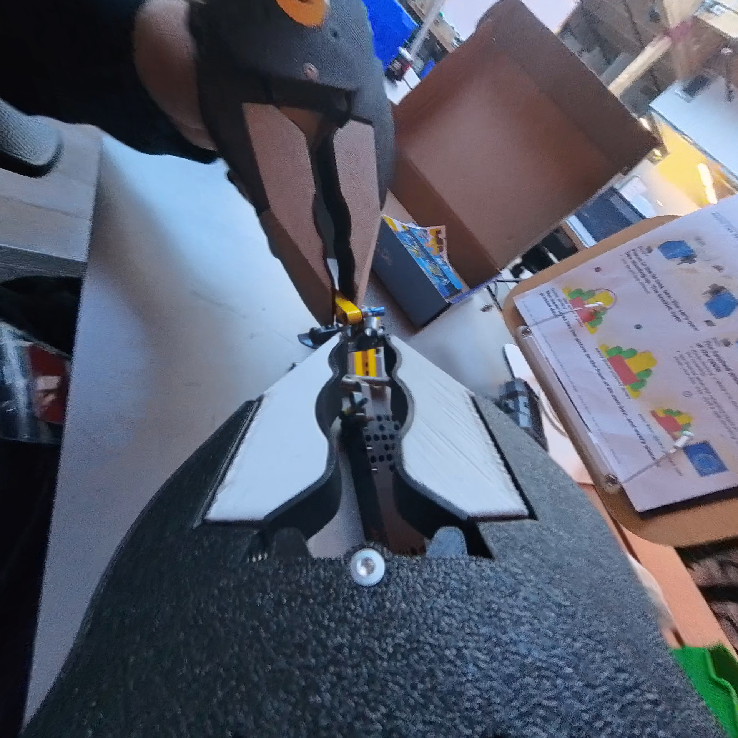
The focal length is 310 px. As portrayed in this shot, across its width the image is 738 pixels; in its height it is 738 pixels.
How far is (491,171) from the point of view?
0.52m

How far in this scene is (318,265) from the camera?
0.487 ft

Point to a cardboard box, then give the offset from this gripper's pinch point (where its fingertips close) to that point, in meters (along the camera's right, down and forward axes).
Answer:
(499, 160), offset (0.216, -0.331, 0.358)

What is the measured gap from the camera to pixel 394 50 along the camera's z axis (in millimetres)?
545

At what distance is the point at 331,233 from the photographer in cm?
18.2

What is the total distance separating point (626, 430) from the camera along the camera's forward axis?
0.35m

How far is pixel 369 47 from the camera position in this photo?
148 millimetres

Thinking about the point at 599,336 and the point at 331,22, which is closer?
the point at 331,22

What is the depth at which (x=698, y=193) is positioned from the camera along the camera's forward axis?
4.33 m

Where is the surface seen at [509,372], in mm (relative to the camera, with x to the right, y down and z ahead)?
(222, 5, 487)

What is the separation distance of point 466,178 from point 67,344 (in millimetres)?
575

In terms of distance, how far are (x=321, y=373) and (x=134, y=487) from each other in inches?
5.37

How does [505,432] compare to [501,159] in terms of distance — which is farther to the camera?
[501,159]

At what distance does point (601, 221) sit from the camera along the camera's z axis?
6.762 ft

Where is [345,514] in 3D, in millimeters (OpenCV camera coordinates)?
(-17, 105, 222)

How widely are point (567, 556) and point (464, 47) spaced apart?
0.69m

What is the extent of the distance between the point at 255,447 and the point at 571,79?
2.204 ft

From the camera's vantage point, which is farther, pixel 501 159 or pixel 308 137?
pixel 501 159
